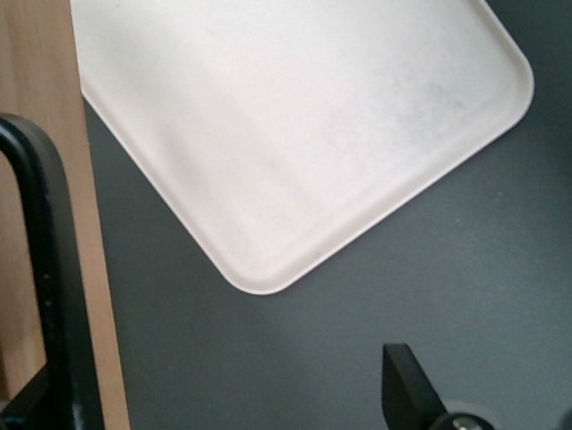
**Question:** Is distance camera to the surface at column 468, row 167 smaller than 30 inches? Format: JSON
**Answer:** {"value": true}

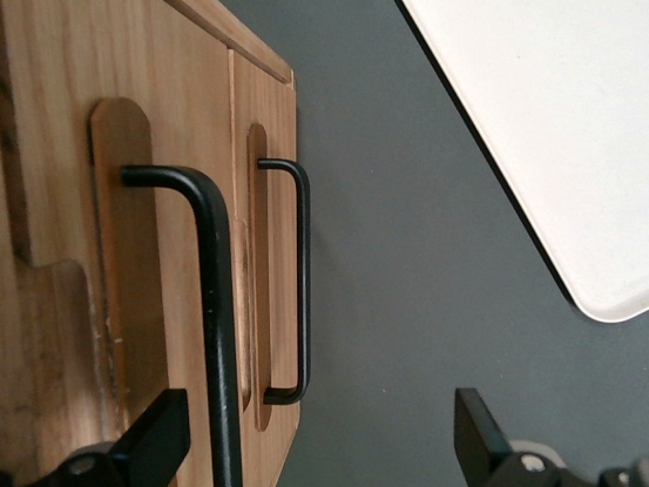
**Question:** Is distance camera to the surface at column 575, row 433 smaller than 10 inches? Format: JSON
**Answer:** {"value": false}

